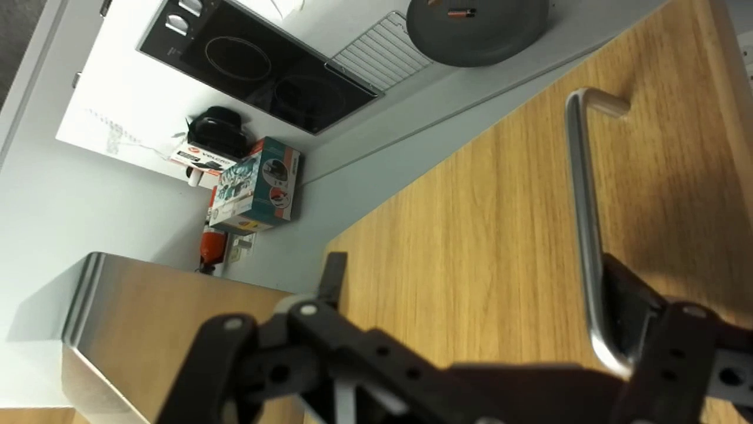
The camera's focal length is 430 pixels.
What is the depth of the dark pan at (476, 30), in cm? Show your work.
Physical size ~ 25.5 cm
Edge pixels: (407, 33), (542, 33)
Size in pixels = 542 - 407 = 135 px
Depth = focal length * physical size / size in pixels = 430 * 25.5 / 135 = 81.2 cm
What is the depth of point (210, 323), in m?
0.109
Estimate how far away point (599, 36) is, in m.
0.750
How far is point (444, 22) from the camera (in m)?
0.824
